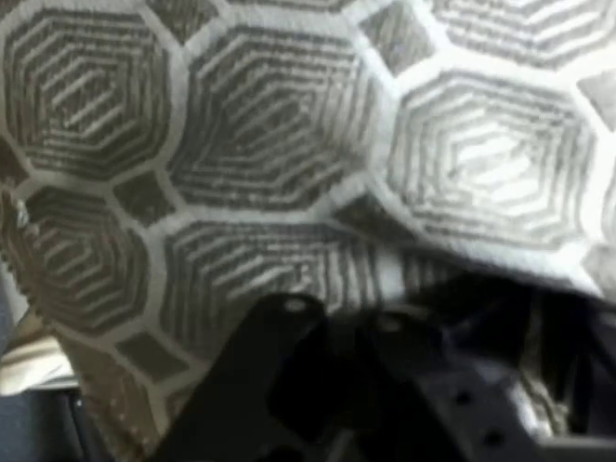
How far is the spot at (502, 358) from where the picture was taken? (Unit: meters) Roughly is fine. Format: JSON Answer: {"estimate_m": 0.13}
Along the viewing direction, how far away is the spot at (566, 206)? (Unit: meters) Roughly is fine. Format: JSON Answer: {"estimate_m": 0.11}
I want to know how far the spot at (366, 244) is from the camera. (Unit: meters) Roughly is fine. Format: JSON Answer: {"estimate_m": 0.13}
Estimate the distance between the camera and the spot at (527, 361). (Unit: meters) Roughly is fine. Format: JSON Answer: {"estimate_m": 0.13}
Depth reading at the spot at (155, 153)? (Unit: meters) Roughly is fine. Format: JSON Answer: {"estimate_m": 0.14}
